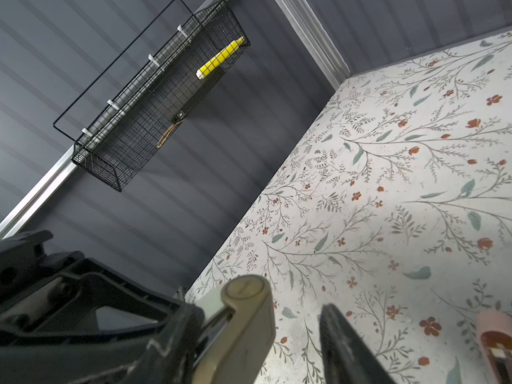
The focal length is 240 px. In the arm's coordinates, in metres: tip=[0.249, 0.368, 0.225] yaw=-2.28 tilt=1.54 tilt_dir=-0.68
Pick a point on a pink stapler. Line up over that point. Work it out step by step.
Pink stapler: pixel (503, 345)
Going straight down, the gripper lands: below the picture
Error right in the picture ≈ 0.071 m
Error up in the picture ≈ 0.026 m
Picture right, in the arm's axes = (cos(yaw), sin(yaw)) = (cos(-2.28), sin(-2.28)) = (-0.651, -0.759)
Picture up, in the arm's axes = (-sin(yaw), cos(yaw)) = (0.759, -0.651)
Move = error right · picture right + error up · picture up = 0.071 · (-0.651, -0.759) + 0.026 · (0.759, -0.651) = (-0.026, -0.071) m
New position = tip + move = (0.249, 0.368) + (-0.026, -0.071) = (0.223, 0.297) m
Length of the move = √((-0.026)² + (-0.071)²) = 0.076 m
Lined up already (within 0.02 m)? 0.076 ≥ 0.02, so no
